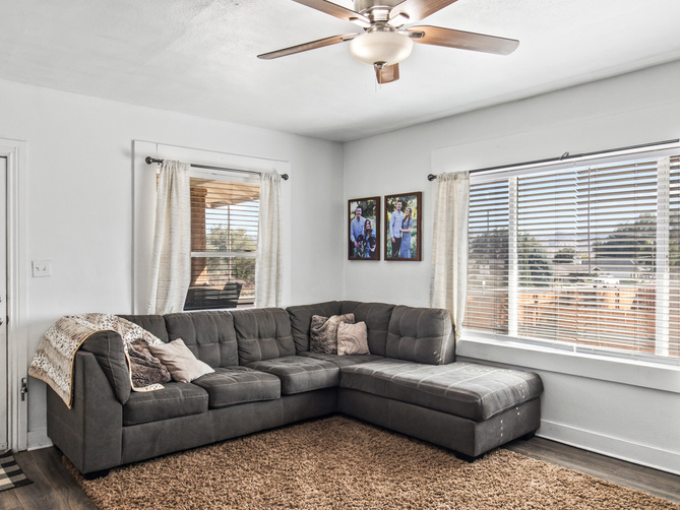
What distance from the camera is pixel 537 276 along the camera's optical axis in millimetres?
4033

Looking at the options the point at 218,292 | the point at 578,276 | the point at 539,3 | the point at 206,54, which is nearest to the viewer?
the point at 539,3

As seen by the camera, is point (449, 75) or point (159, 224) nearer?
point (449, 75)

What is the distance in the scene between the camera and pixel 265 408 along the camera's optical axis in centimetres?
381

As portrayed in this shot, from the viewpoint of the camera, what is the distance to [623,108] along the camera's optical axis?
3.59m

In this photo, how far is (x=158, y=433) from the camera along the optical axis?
3252 mm

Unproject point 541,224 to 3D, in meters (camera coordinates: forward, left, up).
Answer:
(4.03, -1.50, 0.22)

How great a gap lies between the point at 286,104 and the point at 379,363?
2183 mm

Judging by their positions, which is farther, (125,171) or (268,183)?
(268,183)

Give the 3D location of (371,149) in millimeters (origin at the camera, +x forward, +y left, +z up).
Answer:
(5394, -310, 1037)

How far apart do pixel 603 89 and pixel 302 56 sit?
6.74ft

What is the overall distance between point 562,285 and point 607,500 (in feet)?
5.08

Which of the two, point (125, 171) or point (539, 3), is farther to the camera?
point (125, 171)

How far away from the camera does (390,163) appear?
5.19 metres

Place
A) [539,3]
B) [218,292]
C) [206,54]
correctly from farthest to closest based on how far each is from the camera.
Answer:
1. [218,292]
2. [206,54]
3. [539,3]

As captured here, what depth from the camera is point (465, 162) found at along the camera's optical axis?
451cm

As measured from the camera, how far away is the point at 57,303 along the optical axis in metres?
3.77

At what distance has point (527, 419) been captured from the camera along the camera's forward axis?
3.73m

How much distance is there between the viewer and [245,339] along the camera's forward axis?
444cm

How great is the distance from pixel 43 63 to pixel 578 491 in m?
4.03

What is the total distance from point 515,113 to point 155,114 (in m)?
2.82

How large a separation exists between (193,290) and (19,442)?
5.56 ft

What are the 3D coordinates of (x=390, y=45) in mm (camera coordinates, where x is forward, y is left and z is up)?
(2355, -216, 896)
